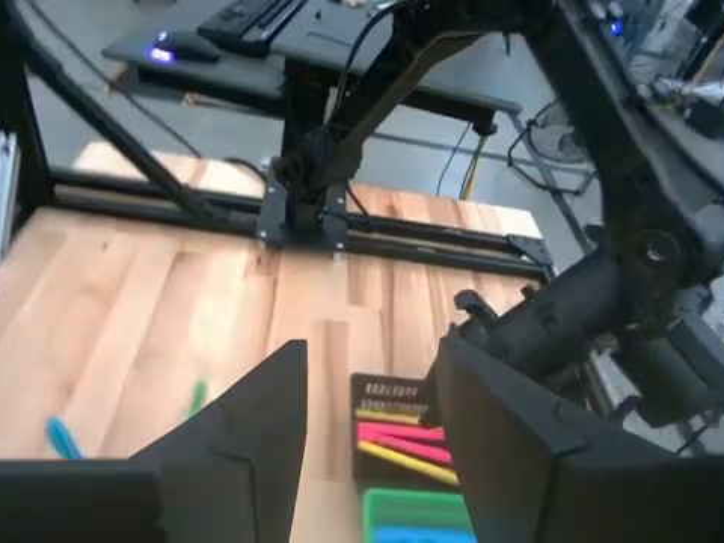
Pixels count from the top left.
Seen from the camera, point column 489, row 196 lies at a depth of 263 cm.
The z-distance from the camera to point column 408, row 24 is 42 cm.
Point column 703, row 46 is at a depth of 417 cm.
